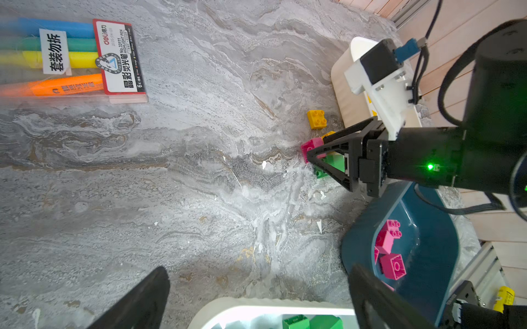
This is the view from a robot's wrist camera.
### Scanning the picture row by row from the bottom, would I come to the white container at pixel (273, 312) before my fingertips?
Yes

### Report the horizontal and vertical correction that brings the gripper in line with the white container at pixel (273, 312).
Right 0.6 inches, down 4.1 inches

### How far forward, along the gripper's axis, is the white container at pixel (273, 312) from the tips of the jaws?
1.5 inches

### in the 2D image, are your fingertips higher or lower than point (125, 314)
Higher

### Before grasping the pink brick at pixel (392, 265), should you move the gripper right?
Yes

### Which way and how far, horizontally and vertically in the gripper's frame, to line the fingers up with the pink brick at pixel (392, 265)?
Right 9.3 inches, down 7.7 inches

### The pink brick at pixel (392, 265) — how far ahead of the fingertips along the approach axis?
6.0 inches

